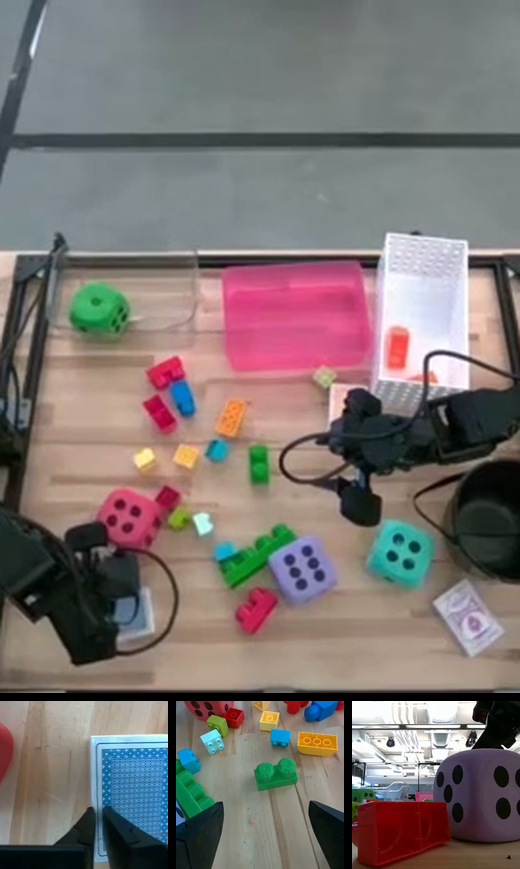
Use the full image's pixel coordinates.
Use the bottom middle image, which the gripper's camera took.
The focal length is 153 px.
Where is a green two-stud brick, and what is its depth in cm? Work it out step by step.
Position in the image: (276, 774)
Edges: (255, 778), (296, 769)
Size in the image = sqrt((296 - 255)^2 + (778 - 769)^2) = 42 px
Physical size: about 6.0 cm
Depth = focal length * physical size / size in the image = 153 * 6.0 / 42 = 21.9 cm
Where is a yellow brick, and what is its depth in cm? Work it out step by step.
Position in the image: (317, 743)
Edges: (297, 742), (337, 746)
Size in the image = sqrt((337 - 297)^2 + (746 - 742)^2) = 40 px
Physical size: about 6.5 cm
Depth = focal length * physical size / size in the image = 153 * 6.5 / 40 = 24.9 cm
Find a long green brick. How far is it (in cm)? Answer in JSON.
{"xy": [184, 789], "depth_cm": 22.0}
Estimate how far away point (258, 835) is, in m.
0.21
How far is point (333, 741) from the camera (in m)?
0.25
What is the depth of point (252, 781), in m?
0.25
